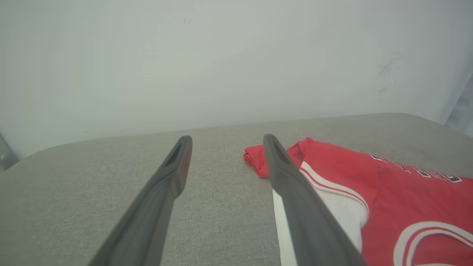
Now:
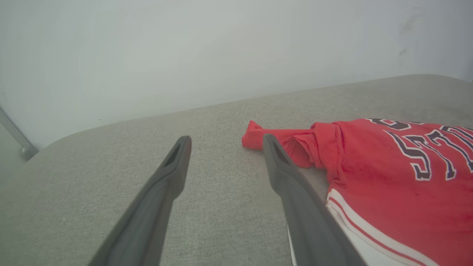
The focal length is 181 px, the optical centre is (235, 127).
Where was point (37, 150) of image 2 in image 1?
[18, 160]
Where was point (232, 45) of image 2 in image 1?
[224, 73]
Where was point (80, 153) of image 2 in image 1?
[60, 168]
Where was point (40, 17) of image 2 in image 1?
[40, 30]
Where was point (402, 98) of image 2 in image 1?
[375, 136]
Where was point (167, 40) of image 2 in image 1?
[162, 63]
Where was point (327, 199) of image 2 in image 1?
hidden
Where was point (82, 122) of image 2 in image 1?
[67, 133]
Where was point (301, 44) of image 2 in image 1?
[287, 77]
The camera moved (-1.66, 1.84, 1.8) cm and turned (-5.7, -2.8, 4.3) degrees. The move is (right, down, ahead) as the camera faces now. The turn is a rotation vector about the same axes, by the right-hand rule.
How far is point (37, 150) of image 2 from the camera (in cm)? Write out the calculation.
Match in image 1: (18, 160)
Lens distortion: too large to triangulate
Estimated depth ≈ 61.5 cm
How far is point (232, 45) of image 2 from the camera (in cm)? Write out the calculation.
Match in image 1: (224, 73)
Lens distortion: small
Corrected for the turn = (224, 73) rotated by (5.7, 2.8, -4.3) degrees = (228, 54)
Disparity in y = 54 − 45 = 9 px, too small to triangulate
Estimated depth ≈ 54.6 cm
